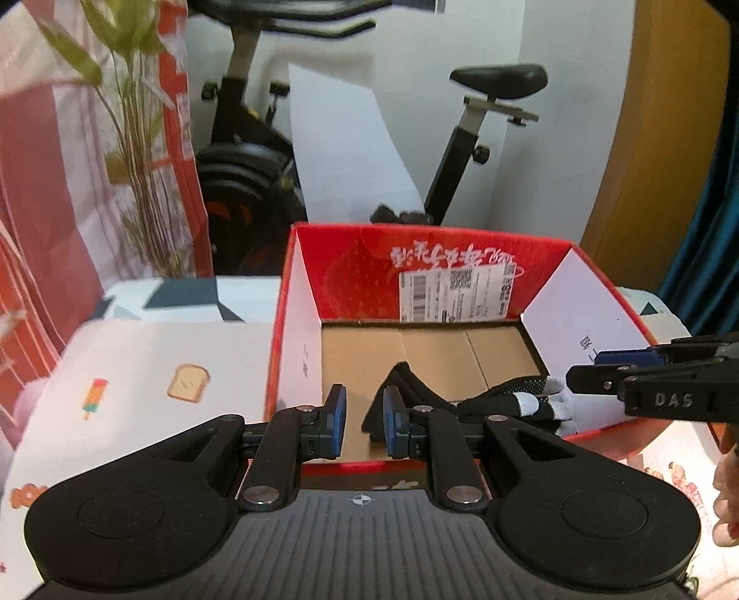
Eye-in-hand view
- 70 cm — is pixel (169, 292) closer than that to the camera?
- yes
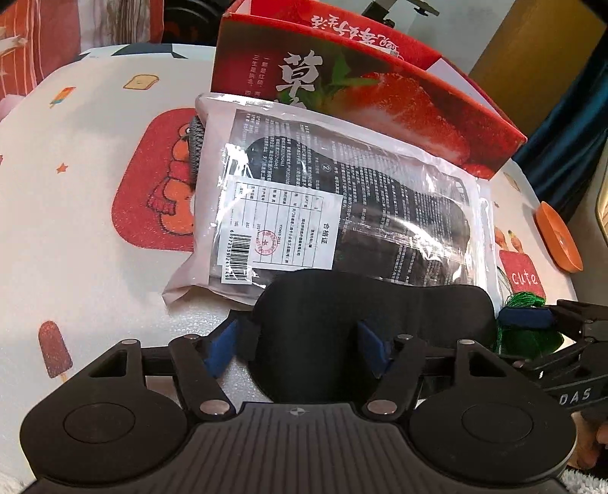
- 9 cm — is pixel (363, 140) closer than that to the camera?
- no
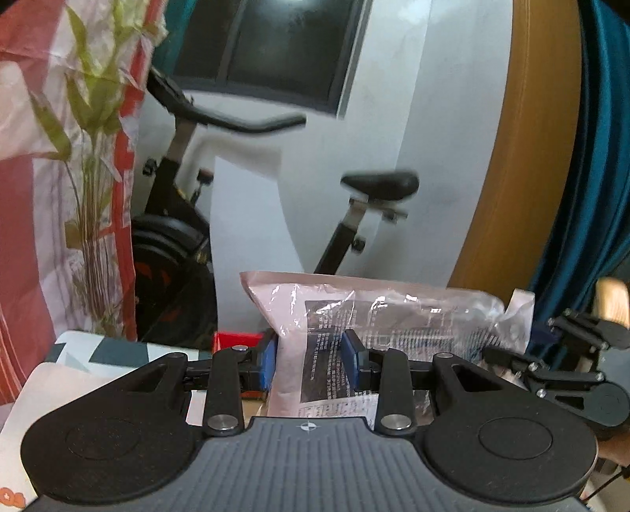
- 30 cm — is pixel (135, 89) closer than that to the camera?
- no
